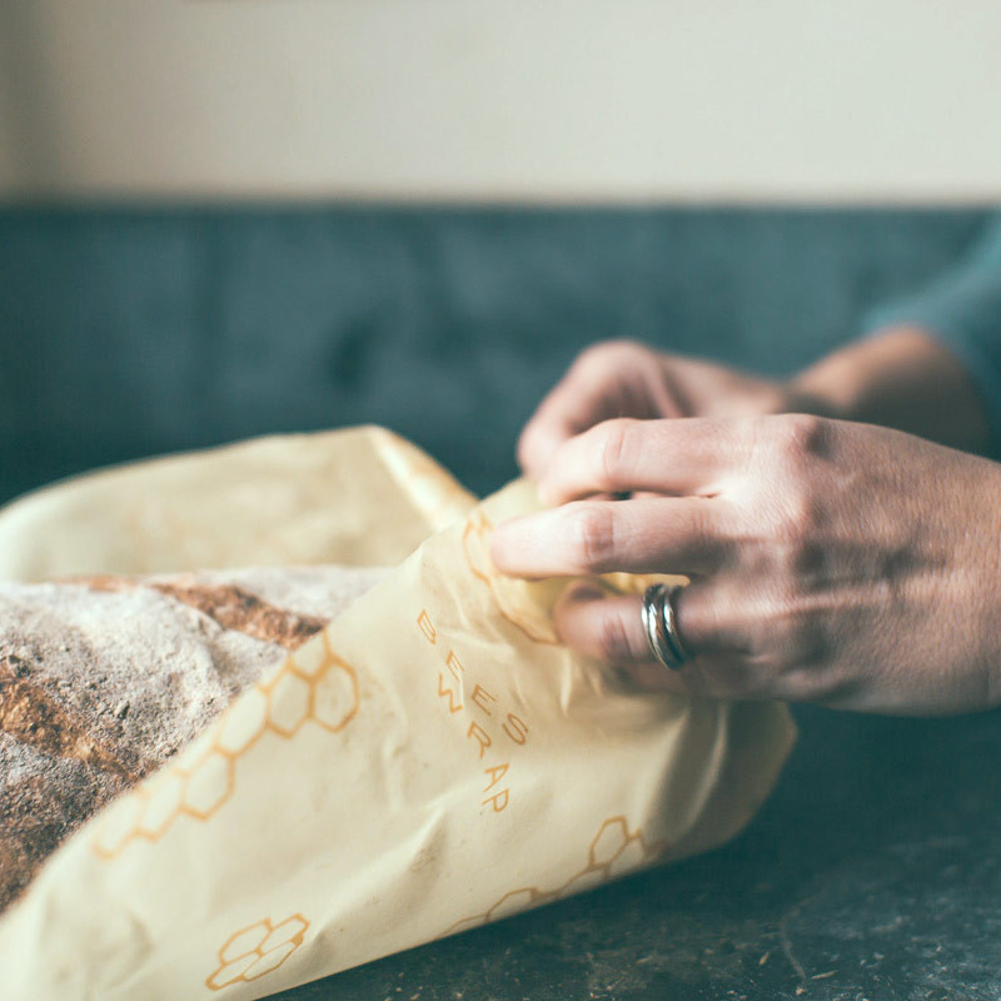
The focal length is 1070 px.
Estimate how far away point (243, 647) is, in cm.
27.9
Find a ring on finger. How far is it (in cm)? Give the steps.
Position in the image: (663, 626)
Endpoints: (655, 584), (672, 670)
Apparent size = √((672 - 655)² + (670 - 584)²) = 88 px
Actual size ≈ 2.1 cm
Distance = focal length × actual size / apparent size = 1070 × 2.1 / 88 = 25.5 cm
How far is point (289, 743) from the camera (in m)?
0.228
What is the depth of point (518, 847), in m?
0.256
